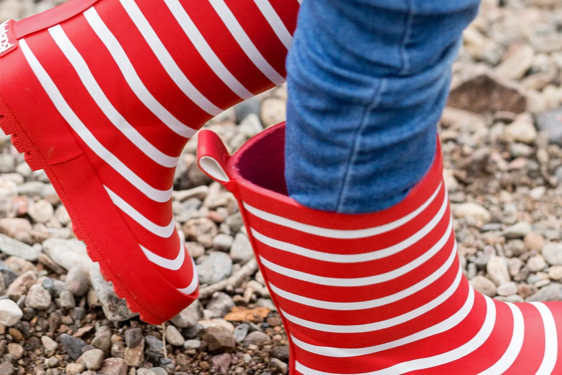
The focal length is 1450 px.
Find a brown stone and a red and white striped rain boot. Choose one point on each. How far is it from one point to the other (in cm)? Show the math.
Brown stone: at (487, 96), depth ≈ 104.2 cm
Red and white striped rain boot: at (152, 75), depth ≈ 72.4 cm
Offset across the image ≈ 21.3 cm
Depth offset = 104.2 − 72.4 = 31.8 cm
Straight-line distance = √(offset across the image² + depth offset²) = √(21.3² + 31.8²) = 38.3 cm
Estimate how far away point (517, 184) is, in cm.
97.3
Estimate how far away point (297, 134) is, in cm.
65.9
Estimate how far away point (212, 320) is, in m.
0.832
